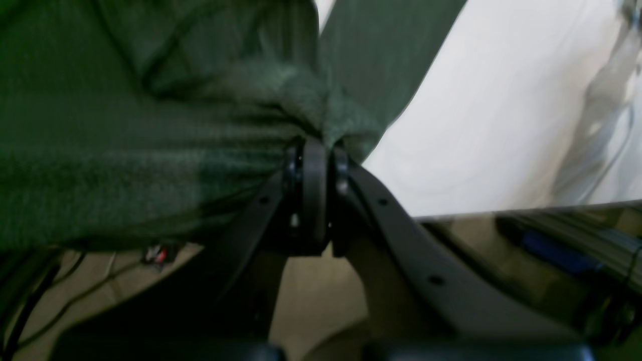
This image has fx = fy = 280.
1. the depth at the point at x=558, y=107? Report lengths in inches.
about 12.2 in
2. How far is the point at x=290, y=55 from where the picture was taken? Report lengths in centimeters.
about 18.6 cm
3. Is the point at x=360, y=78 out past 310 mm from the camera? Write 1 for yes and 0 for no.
0
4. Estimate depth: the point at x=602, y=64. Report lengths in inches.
about 12.0 in
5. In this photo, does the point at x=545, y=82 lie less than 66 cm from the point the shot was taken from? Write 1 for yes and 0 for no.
1
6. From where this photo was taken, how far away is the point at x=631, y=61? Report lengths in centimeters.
about 31.7 cm
